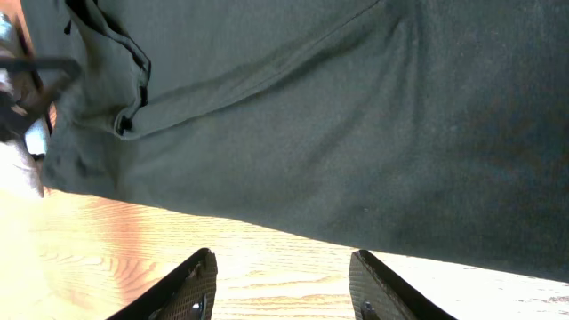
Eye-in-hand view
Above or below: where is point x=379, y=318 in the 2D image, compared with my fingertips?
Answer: below
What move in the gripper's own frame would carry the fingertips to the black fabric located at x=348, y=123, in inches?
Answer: right 2, up 1, forward 4
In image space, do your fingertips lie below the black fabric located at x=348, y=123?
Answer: yes
